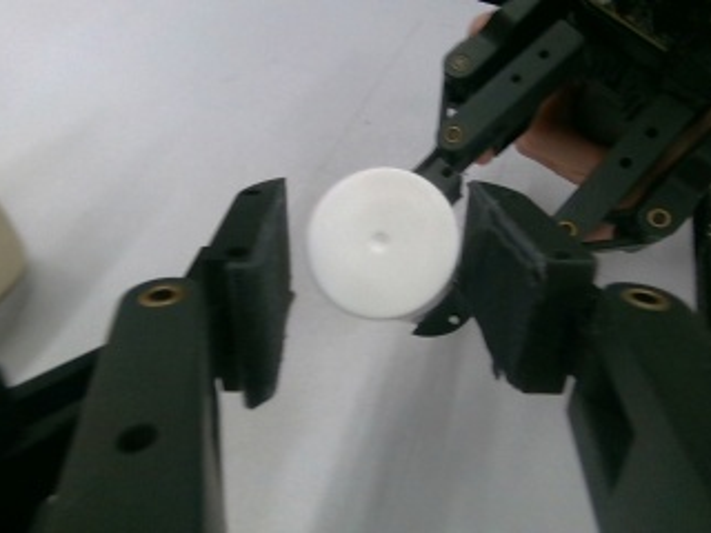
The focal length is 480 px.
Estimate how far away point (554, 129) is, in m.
0.168
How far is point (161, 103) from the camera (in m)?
0.284
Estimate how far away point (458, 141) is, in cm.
14.0
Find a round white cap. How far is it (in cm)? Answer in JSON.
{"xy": [385, 238], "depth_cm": 9.7}
